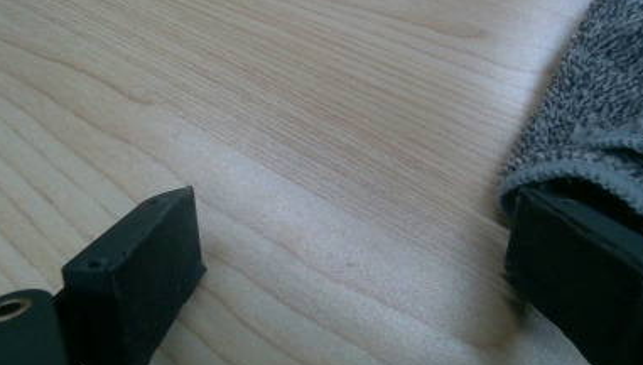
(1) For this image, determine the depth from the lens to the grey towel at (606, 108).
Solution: From the viewpoint of this photo, the grey towel at (606, 108) is 10.4 centimeters away.
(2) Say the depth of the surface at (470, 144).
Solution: The range from the camera to the surface at (470, 144) is 11.8 centimeters.
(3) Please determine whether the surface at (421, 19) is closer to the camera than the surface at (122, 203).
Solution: No
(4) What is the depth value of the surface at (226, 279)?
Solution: The surface at (226, 279) has a depth from the camera of 9.8 centimeters.
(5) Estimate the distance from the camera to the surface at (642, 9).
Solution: The camera's distance to the surface at (642, 9) comes out to 11.5 centimeters.
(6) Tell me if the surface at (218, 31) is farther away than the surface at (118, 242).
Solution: Yes
